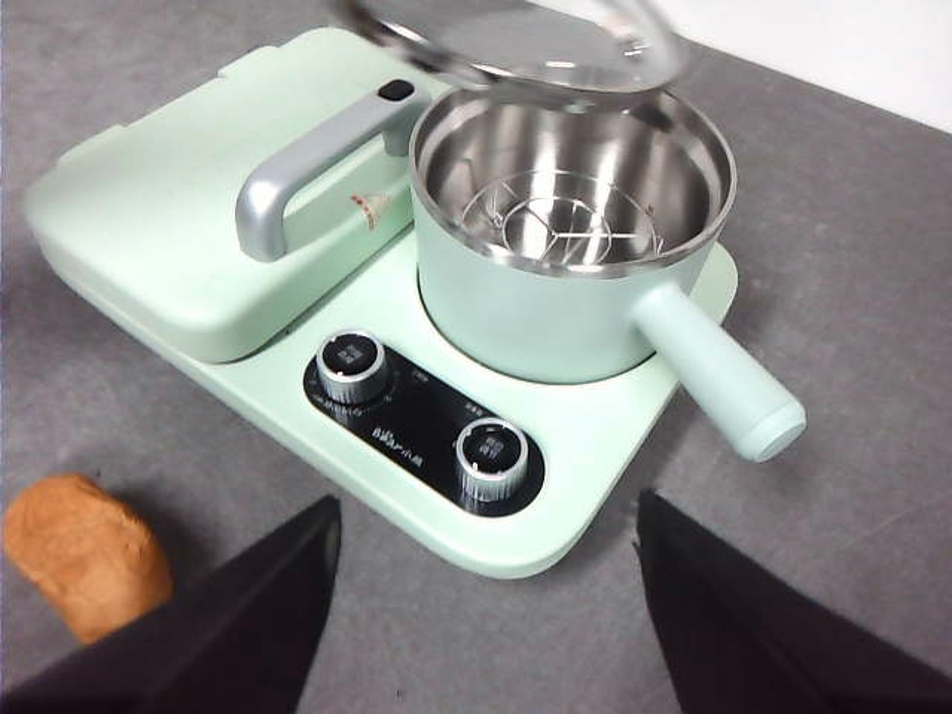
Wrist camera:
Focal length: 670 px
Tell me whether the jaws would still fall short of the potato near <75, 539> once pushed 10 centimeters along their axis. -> Yes.
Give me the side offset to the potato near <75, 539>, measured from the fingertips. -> Left: 18.4 centimeters.
